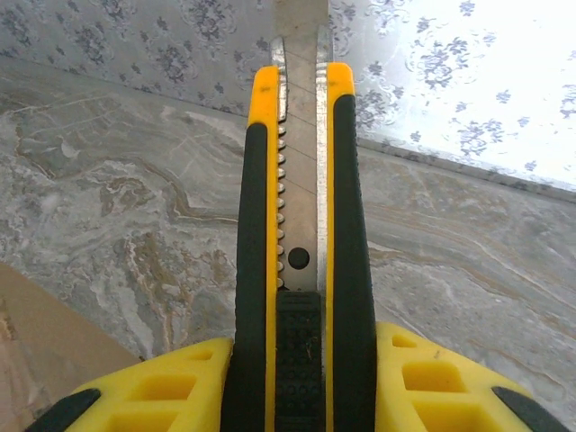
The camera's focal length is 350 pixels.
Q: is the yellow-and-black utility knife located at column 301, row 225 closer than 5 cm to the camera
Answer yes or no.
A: No
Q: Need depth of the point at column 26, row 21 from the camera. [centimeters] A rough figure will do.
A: 44 cm
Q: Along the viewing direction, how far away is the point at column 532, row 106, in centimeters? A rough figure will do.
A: 31 cm
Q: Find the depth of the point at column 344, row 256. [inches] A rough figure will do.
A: 3 in
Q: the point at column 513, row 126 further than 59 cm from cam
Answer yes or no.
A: No
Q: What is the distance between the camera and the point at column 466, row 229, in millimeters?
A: 324 mm
